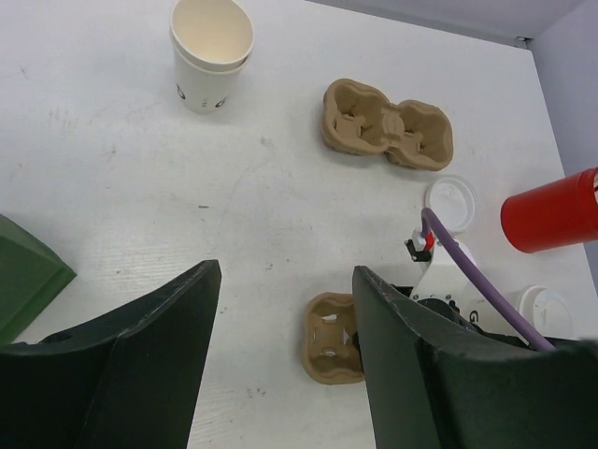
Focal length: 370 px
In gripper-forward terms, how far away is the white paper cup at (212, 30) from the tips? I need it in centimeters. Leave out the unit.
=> 32.4
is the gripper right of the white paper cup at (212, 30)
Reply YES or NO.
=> YES
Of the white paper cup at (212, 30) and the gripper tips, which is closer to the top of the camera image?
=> the white paper cup at (212, 30)
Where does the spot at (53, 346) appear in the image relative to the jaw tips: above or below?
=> below
